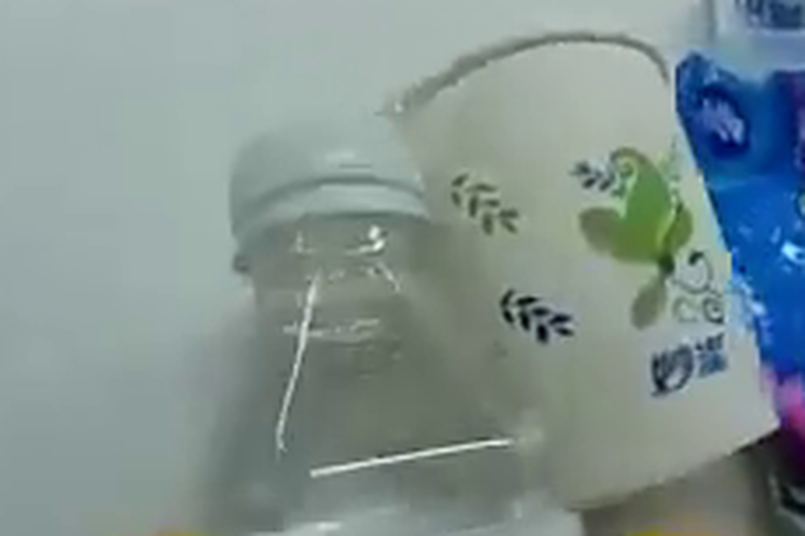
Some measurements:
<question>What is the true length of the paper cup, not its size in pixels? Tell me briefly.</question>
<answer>Around 3.3 inches, longest side.</answer>
